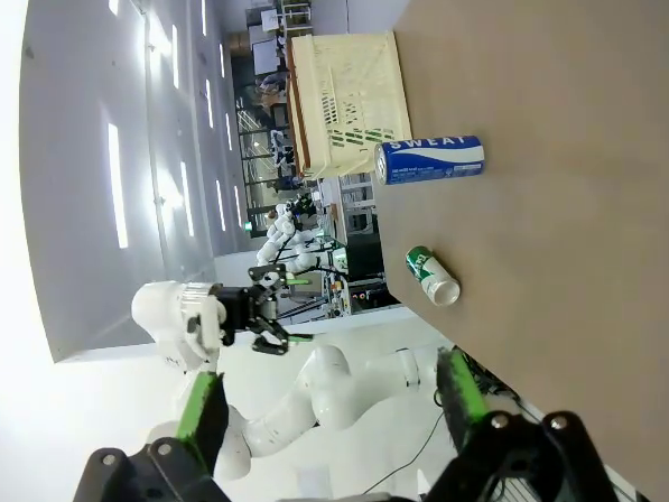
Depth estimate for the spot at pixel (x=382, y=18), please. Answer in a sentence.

The spot at pixel (x=382, y=18) sits about 2.63 m away.

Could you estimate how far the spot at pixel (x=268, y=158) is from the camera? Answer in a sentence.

It's about 5.77 m away.

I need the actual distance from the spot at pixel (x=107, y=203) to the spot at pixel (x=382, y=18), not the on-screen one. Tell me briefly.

Approximately 2.54 m.

